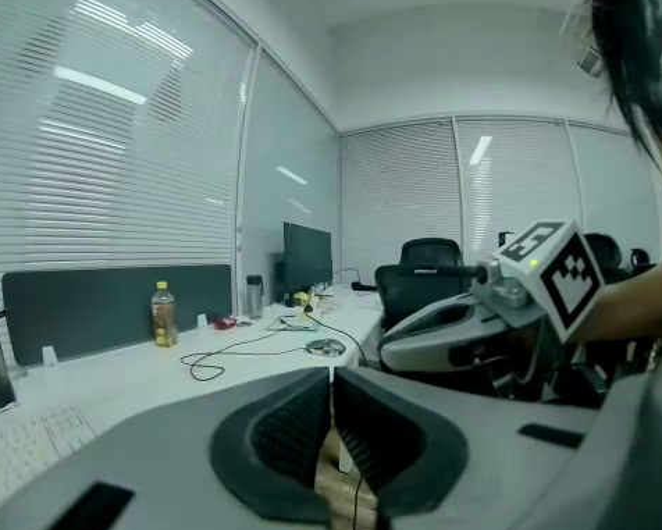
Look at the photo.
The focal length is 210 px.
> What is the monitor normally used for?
Displaying a computer's screen.
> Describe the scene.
This is an office with white desks, dark office chairs and a monitor, enclosed by glass partitions with blinds. A bottle, cables and other small items sit on the desk to the left. On the right, an arm is near a grey device topped by a cube with black and white markers.
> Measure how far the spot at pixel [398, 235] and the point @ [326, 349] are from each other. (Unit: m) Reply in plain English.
Somewhere around 1.56 meters.
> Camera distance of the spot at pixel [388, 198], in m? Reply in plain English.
It's about 1.92 meters away.
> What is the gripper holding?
Nothing.
